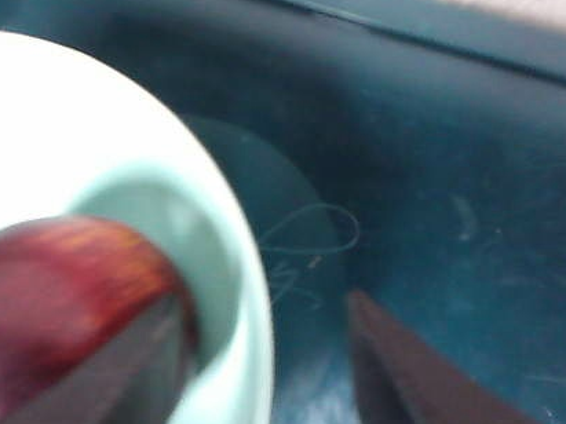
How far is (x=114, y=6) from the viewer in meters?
0.167

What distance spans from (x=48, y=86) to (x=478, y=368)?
0.385ft

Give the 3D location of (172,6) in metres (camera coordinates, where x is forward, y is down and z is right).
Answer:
(0.165, -0.056, -0.030)

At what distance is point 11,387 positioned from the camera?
108 mm

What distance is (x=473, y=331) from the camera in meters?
0.153

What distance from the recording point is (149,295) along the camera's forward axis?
12.7 cm

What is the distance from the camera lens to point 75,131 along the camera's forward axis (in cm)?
14.0

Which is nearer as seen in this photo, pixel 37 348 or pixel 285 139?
pixel 37 348

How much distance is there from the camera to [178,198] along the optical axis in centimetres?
13.9

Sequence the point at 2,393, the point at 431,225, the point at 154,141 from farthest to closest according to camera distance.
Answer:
the point at 431,225 → the point at 154,141 → the point at 2,393

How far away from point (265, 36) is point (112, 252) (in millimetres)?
71

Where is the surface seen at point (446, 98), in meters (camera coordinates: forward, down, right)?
(0.153, -0.028, 0.040)

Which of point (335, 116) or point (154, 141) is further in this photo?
point (335, 116)

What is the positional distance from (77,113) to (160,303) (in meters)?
0.049

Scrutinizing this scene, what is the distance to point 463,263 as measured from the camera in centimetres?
15.3

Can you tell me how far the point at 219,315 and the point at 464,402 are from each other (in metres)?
0.065

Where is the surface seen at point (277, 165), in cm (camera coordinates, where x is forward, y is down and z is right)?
(16.0, -1.2, -0.1)

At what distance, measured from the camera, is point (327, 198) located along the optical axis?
0.158 meters

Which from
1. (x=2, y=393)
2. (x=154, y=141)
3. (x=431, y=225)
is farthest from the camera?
(x=431, y=225)

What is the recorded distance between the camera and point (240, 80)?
0.531 ft

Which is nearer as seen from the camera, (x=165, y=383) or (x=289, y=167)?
(x=165, y=383)

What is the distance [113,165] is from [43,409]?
72 mm

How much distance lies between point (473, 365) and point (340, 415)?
3.4 centimetres
